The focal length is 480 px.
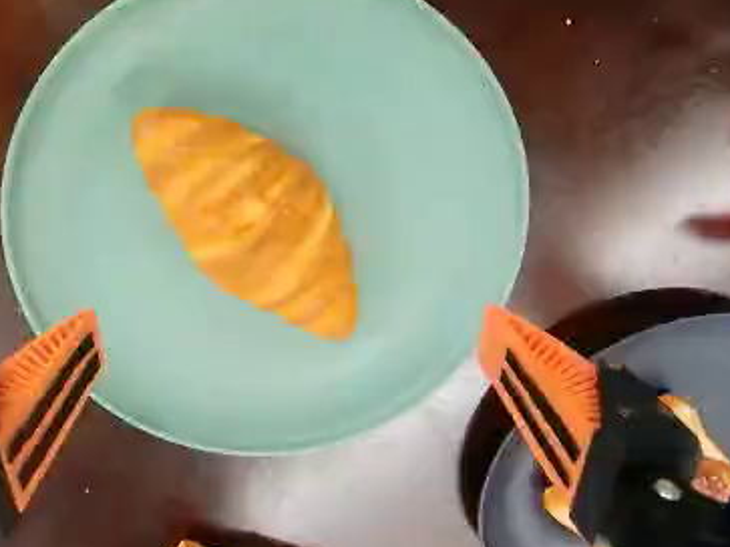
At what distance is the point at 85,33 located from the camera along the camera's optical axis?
0.176 meters

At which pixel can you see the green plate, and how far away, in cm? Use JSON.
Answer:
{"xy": [411, 123], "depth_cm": 23.5}

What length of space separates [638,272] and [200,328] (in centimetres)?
26.0

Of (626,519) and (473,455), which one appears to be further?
(473,455)

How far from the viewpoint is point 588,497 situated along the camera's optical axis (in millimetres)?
131

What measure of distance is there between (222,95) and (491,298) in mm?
179

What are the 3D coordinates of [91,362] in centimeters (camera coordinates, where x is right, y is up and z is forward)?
(-9.9, -3.3, 16.5)

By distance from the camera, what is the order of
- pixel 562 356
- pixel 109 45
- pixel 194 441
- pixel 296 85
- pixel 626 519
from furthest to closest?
pixel 194 441
pixel 296 85
pixel 109 45
pixel 562 356
pixel 626 519

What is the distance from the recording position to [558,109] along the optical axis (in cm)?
25.9

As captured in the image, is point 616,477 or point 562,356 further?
point 562,356

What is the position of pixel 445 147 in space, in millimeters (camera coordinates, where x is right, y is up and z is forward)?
(39, 63, 243)

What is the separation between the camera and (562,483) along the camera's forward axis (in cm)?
14.4

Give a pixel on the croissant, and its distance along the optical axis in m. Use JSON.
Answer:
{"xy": [248, 220], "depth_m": 0.198}

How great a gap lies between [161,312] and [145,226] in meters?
0.049

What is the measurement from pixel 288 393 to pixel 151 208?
13.2 cm

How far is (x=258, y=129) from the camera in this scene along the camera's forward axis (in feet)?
0.724

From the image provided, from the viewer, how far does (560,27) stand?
24.1 centimetres

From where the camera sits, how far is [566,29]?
0.796 ft

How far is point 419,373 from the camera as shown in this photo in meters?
0.292
